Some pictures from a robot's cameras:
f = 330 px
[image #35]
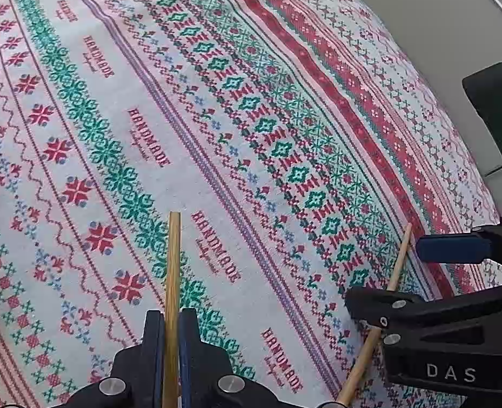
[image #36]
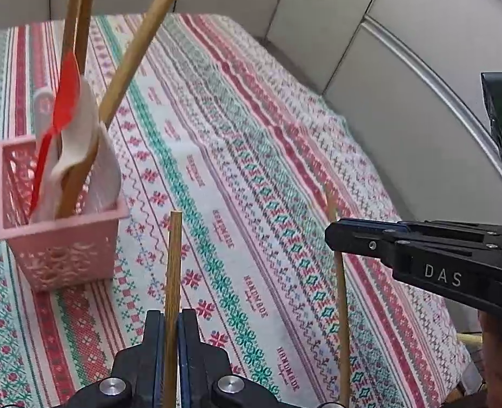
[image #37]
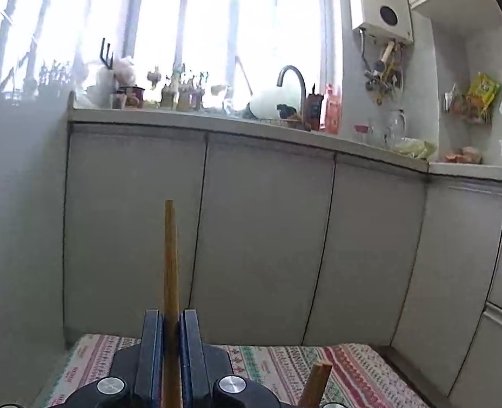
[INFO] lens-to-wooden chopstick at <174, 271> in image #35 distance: 13cm
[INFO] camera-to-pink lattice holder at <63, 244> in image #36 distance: 18cm
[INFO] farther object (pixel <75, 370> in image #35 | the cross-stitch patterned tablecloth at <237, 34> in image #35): the cross-stitch patterned tablecloth at <237, 34> in image #35
